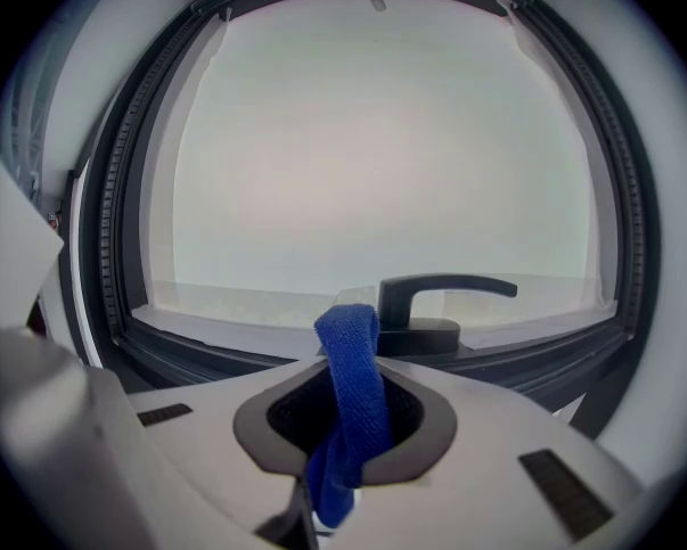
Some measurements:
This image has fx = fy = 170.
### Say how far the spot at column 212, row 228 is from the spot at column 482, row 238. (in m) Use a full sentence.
A string stretched from the spot at column 212, row 228 to the spot at column 482, row 238 would measure 0.301 metres.

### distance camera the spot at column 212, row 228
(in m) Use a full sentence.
From where the picture was taken, the spot at column 212, row 228 is about 0.178 metres away.

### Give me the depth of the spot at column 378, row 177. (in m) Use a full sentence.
In this image, the depth of the spot at column 378, row 177 is roughly 0.147 metres.

